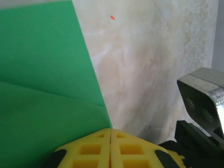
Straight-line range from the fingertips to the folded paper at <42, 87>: 2.2 inches.
